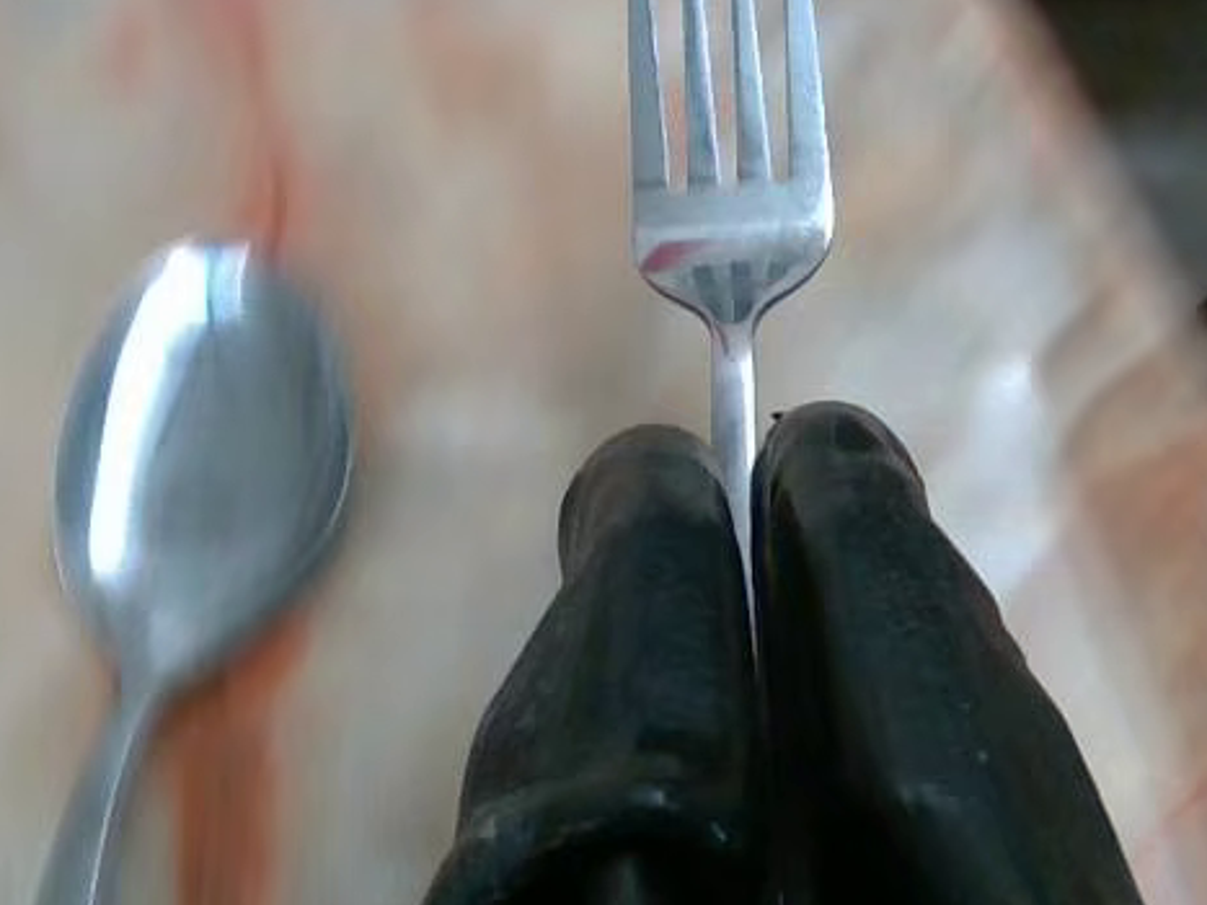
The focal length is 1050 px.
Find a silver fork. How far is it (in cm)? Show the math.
Pixel: (719, 246)
Edge pixels: (634, 251), (828, 245)
Size in the image = sqrt((828 - 634)^2 + (251 - 245)^2) = 194 px
Actual size: about 2.3 cm
Depth = focal length * actual size / size in the image = 1050 * 2.3 / 194 = 12.4 cm
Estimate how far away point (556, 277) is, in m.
0.166
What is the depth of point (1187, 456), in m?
0.148
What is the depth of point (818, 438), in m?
0.095
